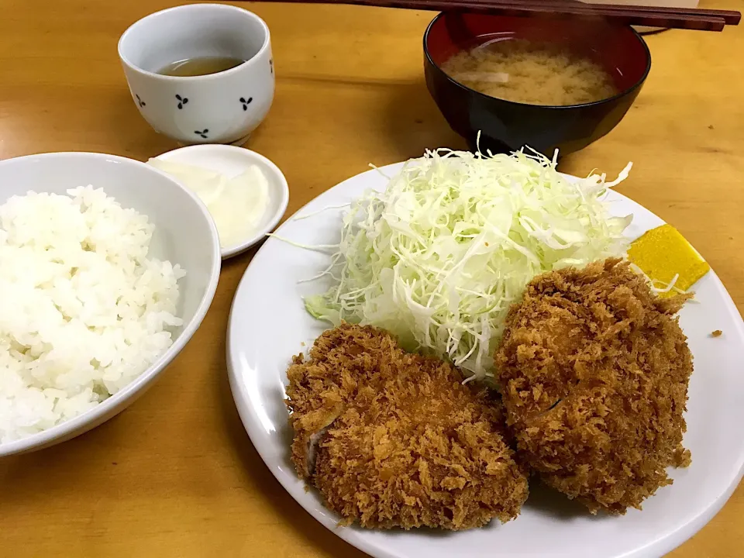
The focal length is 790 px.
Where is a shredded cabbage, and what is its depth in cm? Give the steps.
Pixel: (463, 249)
Opposite edges: (308, 308), (626, 175)
Size in pixels = sqrt((626 - 308)**2 + (308 - 175)**2) = 345 px
Physical size ~ 16.3 cm
Distance from the camera = focal length * physical size / size in pixels = 790 * 16.3 / 345 = 37.3 cm
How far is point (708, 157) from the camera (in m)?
0.476
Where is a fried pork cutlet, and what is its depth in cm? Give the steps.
Pixel: (596, 383)
Opposite edges: (580, 271), (617, 513)
Size in pixels = sqrt((617 - 580)**2 + (513 - 271)**2) = 245 px
Physical size ~ 9.5 cm
Distance from the camera = focal length * physical size / size in pixels = 790 * 9.5 / 245 = 30.6 cm
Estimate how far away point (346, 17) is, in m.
0.597
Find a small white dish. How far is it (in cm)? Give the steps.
Pixel: (231, 169)
Opposite edges: (189, 146), (277, 222)
Size in pixels = sqrt((277 - 189)**2 + (222 - 146)**2) = 116 px
Physical size ~ 6.7 cm
Distance from the camera = focal length * physical size / size in pixels = 790 * 6.7 / 116 = 45.6 cm
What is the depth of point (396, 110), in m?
0.514
